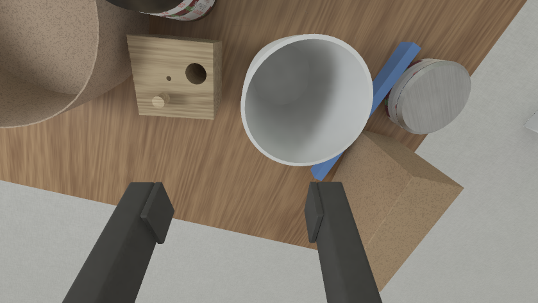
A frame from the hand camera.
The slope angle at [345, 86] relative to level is 88°.
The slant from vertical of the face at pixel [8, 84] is 3°.
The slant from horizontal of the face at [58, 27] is 0°.
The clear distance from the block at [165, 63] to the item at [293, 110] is 2.7 cm.
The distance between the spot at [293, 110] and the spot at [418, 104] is 14.3 cm.
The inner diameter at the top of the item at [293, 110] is 8.1 cm.
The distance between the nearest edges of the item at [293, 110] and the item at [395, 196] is 8.4 cm.
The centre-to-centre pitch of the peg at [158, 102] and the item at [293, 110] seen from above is 11.2 cm.
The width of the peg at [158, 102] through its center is 1.0 cm.
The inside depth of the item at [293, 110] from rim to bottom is 13.0 cm.
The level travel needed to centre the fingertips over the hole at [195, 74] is 4.7 cm.
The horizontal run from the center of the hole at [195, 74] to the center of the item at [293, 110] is 8.3 cm.
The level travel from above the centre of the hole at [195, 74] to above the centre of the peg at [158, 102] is 3.6 cm.
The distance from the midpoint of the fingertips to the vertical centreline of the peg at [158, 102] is 6.9 cm.
